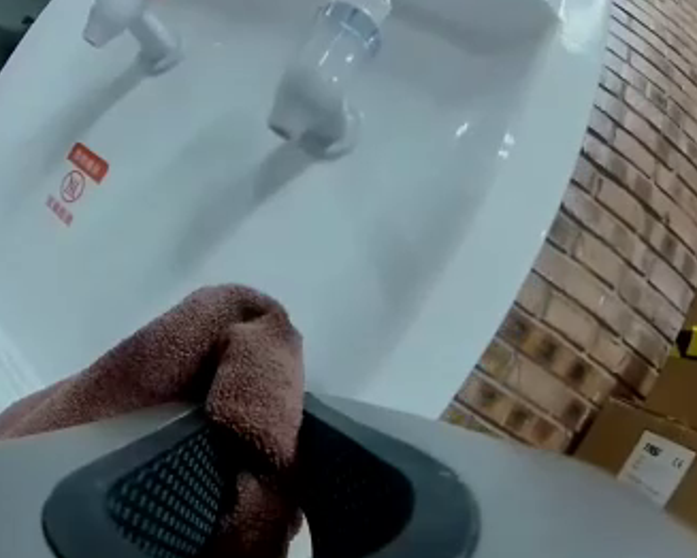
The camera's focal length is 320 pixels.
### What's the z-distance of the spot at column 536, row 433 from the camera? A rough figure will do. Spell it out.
Fifty-three centimetres

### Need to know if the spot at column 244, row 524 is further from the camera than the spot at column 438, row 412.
No

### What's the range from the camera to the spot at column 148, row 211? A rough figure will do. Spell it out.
Thirteen centimetres

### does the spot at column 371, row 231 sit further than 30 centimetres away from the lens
No

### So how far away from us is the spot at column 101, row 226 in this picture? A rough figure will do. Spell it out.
Thirteen centimetres

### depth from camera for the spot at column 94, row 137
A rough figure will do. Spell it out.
Thirteen centimetres

